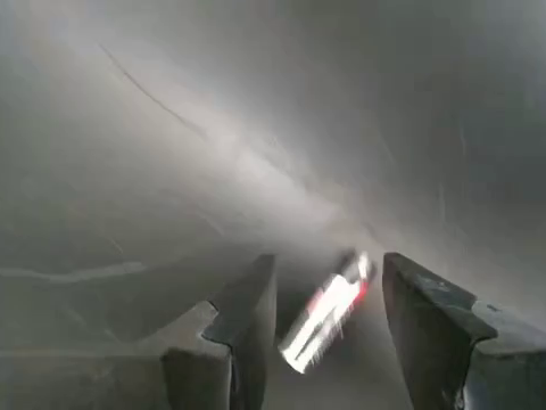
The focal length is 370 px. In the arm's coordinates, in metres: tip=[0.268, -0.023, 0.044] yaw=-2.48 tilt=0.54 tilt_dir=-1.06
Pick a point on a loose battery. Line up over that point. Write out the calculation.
Loose battery: at (323, 310)
Where the gripper would land: (308, 274)
Error right in the picture ≈ 0.006 m
Error up in the picture ≈ -0.015 m
Picture right, in the arm's axes = (cos(yaw), sin(yaw)) = (cos(-2.48), sin(-2.48)) = (-0.789, -0.614)
Picture up, in the arm's axes = (-sin(yaw), cos(yaw)) = (0.614, -0.789)
Move = error right × picture right + error up × picture up = 0.006 × (-0.789, -0.614) + (-0.015) × (0.614, -0.789) = (-0.014, 0.008) m
New position = tip + move = (0.268, -0.023) + (-0.014, 0.008) = (0.254, -0.015) m
Length of the move = √((-0.014)² + 0.008²) = 0.016 m
Lined up before moving (within 0.02 m)? 0.016 < 0.02, so yes
